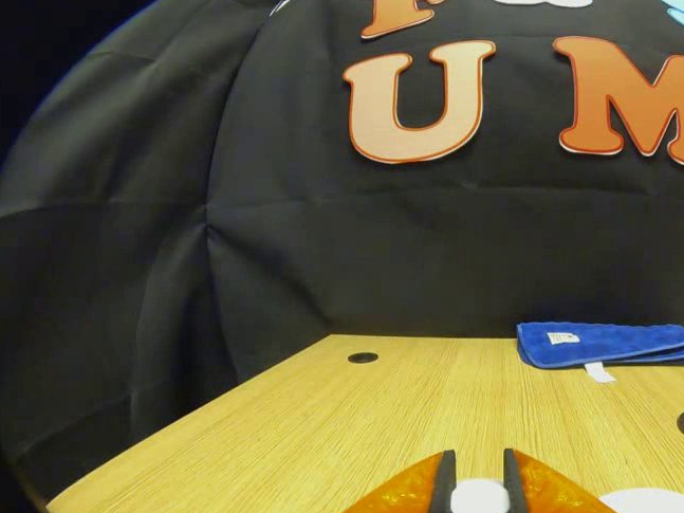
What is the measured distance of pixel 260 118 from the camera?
735 mm

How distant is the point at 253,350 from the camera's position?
77.2cm

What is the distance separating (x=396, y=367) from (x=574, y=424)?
12.40 inches

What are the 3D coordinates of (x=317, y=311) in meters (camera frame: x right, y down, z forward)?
(-0.059, 0.138, 0.772)

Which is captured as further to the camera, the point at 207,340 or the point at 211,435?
the point at 207,340

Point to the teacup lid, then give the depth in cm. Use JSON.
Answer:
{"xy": [480, 501], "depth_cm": 7.9}

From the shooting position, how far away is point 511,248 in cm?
56.4

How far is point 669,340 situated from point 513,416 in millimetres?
343

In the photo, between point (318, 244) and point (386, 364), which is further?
point (318, 244)

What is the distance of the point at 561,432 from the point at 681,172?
56.4 cm

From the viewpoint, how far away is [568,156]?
19.08 inches

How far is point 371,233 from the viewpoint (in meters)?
0.689

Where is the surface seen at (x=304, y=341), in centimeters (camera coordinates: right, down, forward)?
(-9.4, 21.5, 76.9)

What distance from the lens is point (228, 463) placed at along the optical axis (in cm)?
27.6

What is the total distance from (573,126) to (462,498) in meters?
0.646

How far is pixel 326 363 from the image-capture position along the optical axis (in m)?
0.593

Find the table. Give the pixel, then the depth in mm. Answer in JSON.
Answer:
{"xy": [306, 443], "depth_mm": 314}

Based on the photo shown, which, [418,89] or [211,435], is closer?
[211,435]

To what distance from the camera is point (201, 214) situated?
0.726 m
